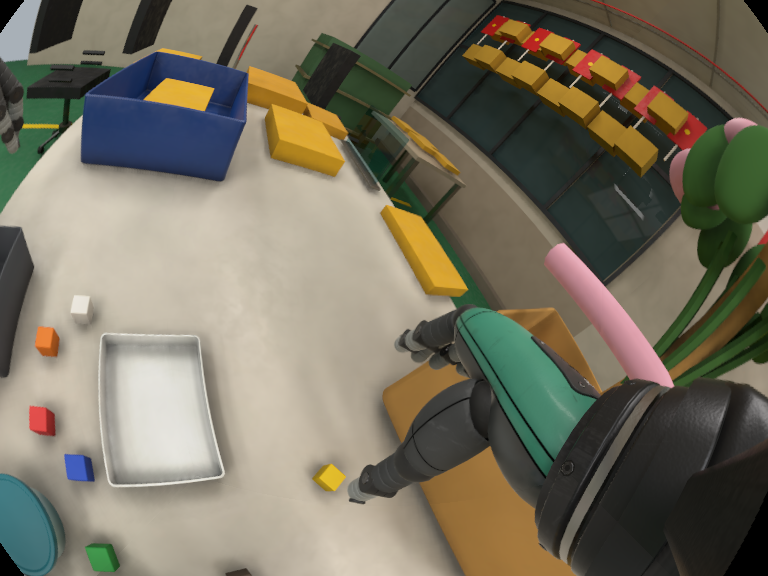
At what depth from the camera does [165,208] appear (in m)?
0.400

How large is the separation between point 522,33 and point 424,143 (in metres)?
2.297

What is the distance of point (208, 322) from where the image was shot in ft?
1.138

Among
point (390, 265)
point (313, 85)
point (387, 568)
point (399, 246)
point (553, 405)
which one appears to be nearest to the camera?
point (553, 405)

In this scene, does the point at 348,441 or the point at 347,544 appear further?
the point at 348,441

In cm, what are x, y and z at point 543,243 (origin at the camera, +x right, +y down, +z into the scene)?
(181.5, -50.6, 277.6)

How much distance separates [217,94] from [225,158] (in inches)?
21.50

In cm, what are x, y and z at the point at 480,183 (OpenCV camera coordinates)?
(129.8, -140.5, 340.1)

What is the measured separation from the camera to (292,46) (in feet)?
9.177

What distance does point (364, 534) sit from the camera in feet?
0.896

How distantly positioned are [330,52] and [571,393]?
7.329 ft

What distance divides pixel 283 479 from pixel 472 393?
316 mm

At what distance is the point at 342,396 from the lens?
0.411 meters

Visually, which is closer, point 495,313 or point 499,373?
point 499,373

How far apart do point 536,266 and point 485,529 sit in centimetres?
308.9

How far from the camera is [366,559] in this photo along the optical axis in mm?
246

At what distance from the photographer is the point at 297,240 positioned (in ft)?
1.896

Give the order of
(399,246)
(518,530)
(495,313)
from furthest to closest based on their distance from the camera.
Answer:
(399,246) → (518,530) → (495,313)

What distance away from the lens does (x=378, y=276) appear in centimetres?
67.4

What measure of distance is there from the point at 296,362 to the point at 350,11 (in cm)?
469.7

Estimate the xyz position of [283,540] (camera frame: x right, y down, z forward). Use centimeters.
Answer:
(-12.0, 30.1, 21.8)

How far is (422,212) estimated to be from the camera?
371.9 centimetres
